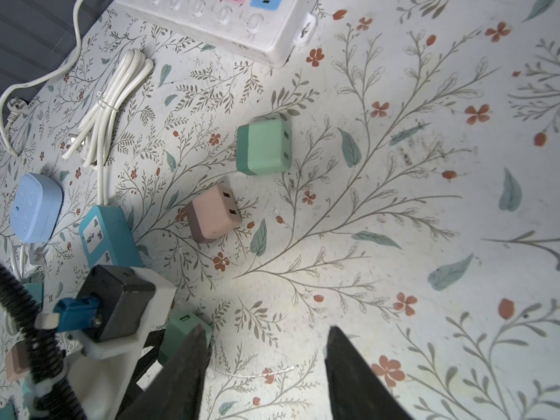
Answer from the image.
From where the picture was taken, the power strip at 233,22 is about 22.6 cm away.
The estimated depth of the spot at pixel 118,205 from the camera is 31.6 cm.
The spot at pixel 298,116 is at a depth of 22.2 cm.
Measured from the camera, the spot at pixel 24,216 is 36.3 cm away.
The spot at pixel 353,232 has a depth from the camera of 19.3 cm.
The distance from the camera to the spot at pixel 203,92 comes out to 27.3 cm.
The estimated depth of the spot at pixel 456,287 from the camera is 16.5 cm.
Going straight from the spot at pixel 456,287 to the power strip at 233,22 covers 28.2 cm.
